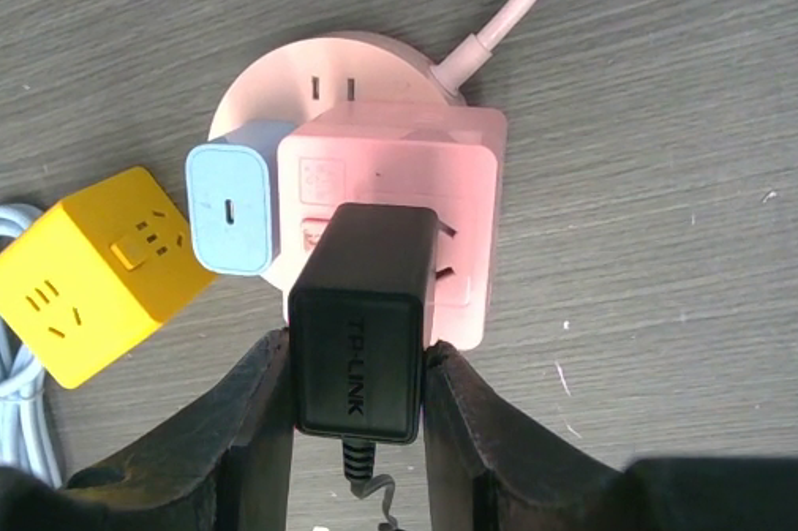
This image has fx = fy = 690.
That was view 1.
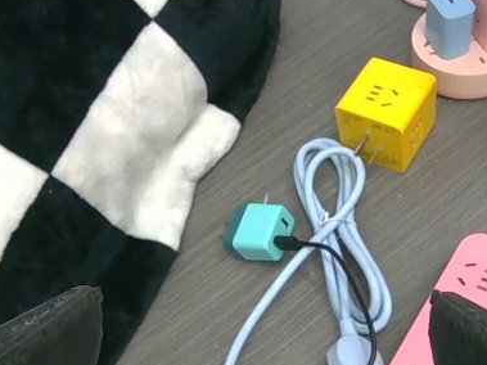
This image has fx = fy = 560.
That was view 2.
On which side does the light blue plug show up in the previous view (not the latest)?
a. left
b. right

a

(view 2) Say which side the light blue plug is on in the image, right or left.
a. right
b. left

a

